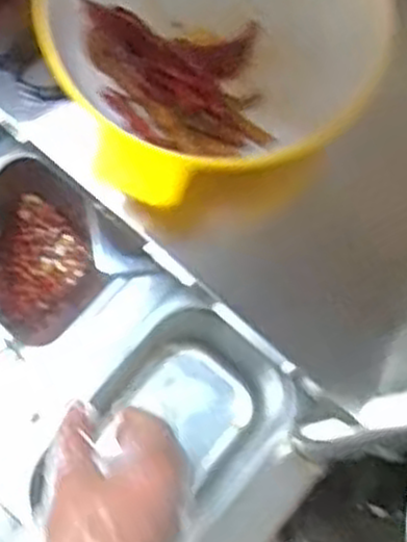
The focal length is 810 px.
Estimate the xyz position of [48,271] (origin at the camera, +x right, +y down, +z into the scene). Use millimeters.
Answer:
(-156, 0, 800)

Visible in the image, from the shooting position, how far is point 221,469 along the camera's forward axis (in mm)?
751

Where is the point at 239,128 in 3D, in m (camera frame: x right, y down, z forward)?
(0.022, -0.090, 0.516)

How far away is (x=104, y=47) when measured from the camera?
0.506 meters

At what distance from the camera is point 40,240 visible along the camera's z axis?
802 mm

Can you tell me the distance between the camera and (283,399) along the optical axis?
0.714m

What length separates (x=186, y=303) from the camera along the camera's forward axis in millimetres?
719

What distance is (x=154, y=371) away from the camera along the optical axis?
786 mm

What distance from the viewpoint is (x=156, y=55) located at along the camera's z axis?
0.506m

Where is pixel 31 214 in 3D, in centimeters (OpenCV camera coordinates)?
(-17.3, -5.7, 79.9)

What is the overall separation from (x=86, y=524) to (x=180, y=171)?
21.1 centimetres

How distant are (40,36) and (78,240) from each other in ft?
1.094

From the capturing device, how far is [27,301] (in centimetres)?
78.2

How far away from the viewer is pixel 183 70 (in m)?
0.506

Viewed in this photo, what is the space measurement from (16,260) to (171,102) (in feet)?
1.099

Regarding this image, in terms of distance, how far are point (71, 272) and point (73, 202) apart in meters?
0.072
